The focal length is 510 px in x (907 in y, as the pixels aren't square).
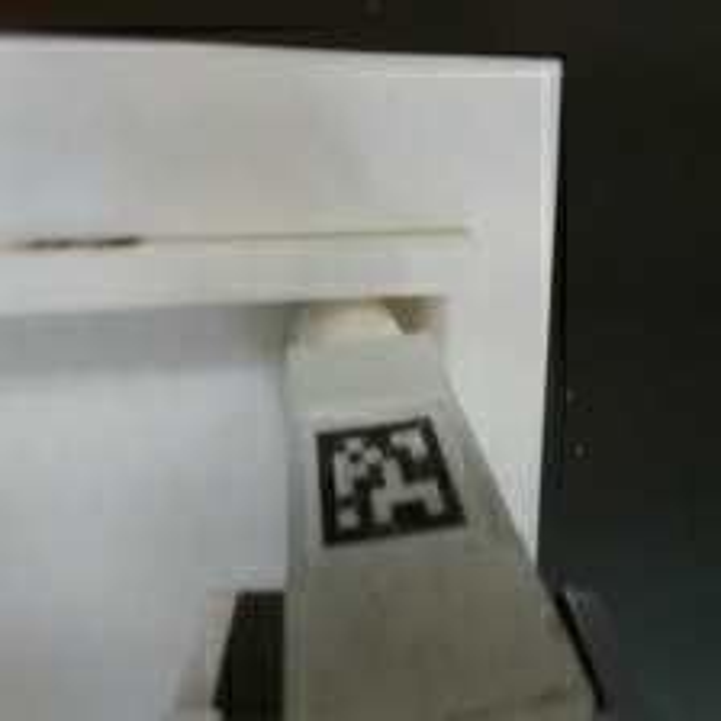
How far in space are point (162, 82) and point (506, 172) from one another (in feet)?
0.237

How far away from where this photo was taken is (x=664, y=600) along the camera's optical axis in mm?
180

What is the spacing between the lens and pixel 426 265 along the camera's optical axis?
0.113m

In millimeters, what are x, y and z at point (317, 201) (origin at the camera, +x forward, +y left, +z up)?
(106, 10, 18)

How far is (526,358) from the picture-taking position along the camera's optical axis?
121 millimetres

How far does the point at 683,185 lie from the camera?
15.6cm

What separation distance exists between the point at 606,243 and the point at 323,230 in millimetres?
94

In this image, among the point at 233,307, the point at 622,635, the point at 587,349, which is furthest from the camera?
the point at 622,635

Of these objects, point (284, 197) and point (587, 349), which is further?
point (587, 349)

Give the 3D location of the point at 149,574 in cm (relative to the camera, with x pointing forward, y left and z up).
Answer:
(13.7, 5.8, -3.3)

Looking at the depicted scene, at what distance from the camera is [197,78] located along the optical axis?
0.098m

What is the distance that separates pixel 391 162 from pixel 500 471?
0.051 metres

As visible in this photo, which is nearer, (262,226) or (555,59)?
(262,226)

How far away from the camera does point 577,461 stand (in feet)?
0.537

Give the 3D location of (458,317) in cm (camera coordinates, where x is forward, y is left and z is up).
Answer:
(11.6, -2.1, 0.5)

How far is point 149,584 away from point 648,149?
0.521 feet

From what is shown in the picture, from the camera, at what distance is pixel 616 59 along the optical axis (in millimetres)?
145

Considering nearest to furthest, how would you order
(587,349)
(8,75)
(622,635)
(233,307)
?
(8,75) → (233,307) → (587,349) → (622,635)

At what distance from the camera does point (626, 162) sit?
0.494ft

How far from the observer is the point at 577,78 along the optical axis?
0.470 ft

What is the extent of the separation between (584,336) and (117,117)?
0.131 m

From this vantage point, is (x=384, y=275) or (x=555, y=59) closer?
(x=384, y=275)

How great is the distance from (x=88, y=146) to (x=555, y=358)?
0.127 meters
